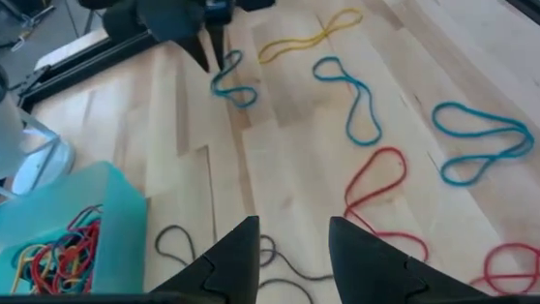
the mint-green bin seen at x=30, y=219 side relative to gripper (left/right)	Left
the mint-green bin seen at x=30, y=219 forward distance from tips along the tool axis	24 centimeters
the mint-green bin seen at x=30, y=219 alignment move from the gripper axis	Left: 30 centimeters, then down: 12 centimeters
